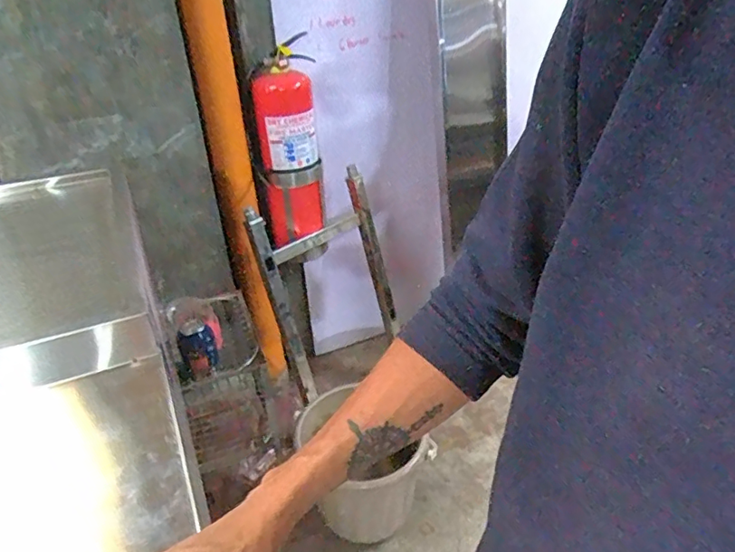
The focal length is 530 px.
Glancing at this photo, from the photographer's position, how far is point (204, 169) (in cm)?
130.9

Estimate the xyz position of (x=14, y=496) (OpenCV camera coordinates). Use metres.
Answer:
(-0.560, 0.350, 0.846)

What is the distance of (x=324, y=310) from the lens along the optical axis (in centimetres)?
182.7

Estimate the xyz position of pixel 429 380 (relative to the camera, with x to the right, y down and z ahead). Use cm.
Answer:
(4.7, 8.0, 40.6)

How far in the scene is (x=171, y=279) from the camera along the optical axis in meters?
1.353

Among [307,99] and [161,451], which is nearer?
[161,451]

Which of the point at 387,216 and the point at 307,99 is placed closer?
the point at 307,99

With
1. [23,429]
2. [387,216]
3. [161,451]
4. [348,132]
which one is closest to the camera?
[161,451]

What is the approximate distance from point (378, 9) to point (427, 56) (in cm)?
22.1

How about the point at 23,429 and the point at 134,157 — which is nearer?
the point at 23,429

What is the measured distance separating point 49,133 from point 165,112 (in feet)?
0.825

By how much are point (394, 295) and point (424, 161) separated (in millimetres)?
453

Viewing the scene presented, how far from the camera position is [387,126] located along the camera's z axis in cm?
161.3

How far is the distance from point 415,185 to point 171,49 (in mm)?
833

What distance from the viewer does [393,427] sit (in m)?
0.407

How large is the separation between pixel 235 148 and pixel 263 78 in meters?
0.194

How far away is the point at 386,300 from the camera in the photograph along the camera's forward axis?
1773mm

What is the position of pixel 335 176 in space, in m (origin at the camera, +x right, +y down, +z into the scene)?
(-0.093, -0.287, 1.535)

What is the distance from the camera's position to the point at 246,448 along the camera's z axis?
154.0cm

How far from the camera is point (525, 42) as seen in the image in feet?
5.431

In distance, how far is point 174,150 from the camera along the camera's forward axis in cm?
121.8

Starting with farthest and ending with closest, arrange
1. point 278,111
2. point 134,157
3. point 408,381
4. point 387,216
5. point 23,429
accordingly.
point 387,216, point 278,111, point 134,157, point 23,429, point 408,381

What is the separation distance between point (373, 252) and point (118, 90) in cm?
85.0
